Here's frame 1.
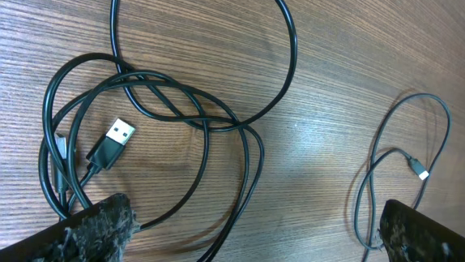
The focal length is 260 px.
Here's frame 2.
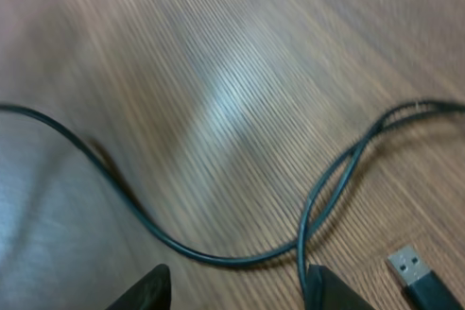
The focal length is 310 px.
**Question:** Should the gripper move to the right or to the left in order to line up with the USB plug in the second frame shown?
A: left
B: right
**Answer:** B

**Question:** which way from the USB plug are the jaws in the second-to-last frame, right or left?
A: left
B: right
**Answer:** B

